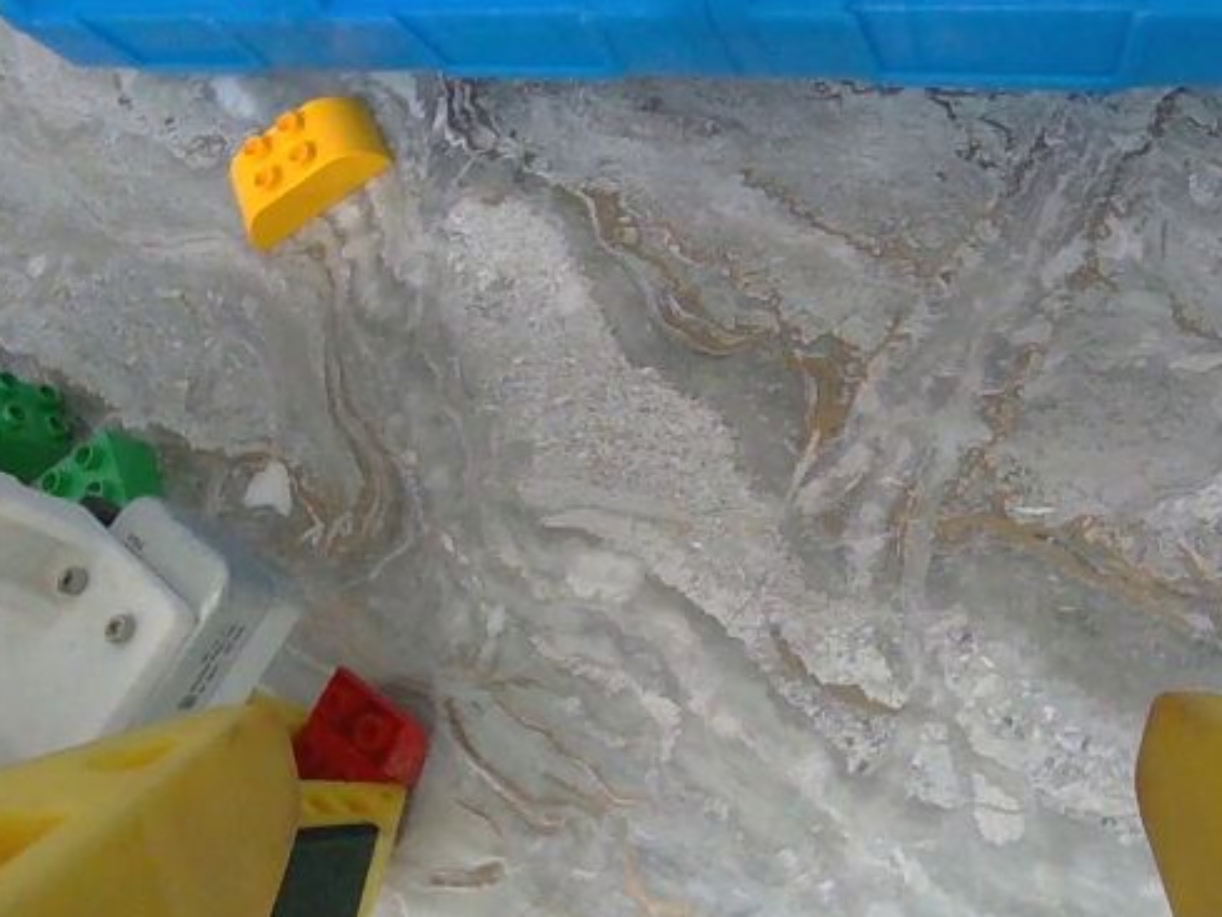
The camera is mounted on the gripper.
<question>Compute the depth of the yellow lego at [323, 151] in camera coordinates. Tell me briefly.</question>
<answer>About 35.7 centimetres.</answer>
<question>would the yellow lego at [323, 151] be more than 6 centimetres across</question>
<answer>no</answer>
<question>Need the yellow lego at [323, 151]'s length. Answer in a sentence.</question>
<answer>It comes to about 5.8 centimetres.</answer>
